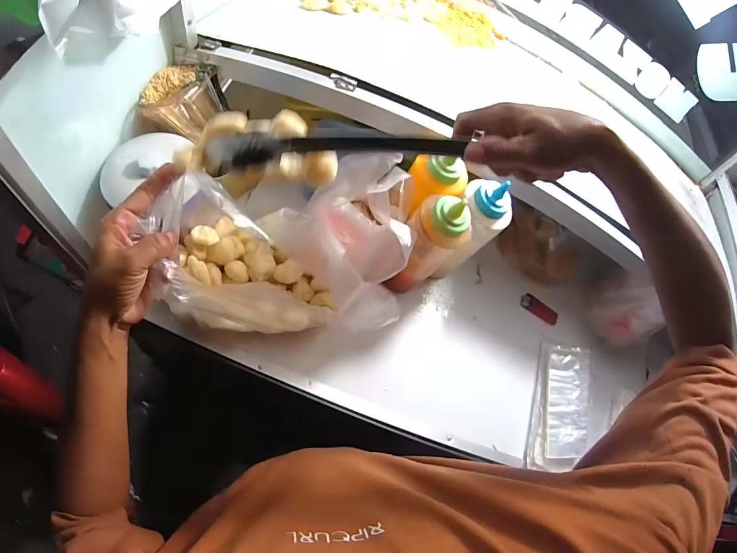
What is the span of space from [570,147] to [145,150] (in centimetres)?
43.3

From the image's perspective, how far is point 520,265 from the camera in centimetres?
67.7

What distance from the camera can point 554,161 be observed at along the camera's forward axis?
0.29 metres

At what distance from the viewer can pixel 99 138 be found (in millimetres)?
372

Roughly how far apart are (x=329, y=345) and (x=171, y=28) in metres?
0.46

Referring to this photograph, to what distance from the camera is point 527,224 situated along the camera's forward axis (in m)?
0.66

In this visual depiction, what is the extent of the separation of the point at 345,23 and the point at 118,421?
0.62 m

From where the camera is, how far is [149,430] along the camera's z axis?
1414mm

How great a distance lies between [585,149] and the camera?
0.917 ft

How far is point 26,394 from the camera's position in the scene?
0.83m

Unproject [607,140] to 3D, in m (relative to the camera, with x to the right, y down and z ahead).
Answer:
(0.194, -0.105, 0.267)

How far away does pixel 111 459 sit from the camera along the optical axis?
0.28 m

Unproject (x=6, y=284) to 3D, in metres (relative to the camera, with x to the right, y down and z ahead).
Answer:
(-1.382, 0.007, 1.110)

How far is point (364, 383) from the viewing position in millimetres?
533

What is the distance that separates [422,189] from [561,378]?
395 mm

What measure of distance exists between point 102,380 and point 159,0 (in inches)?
15.17

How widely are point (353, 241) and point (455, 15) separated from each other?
1.937 ft

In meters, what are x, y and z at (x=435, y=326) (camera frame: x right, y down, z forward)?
(0.102, 0.072, 0.601)
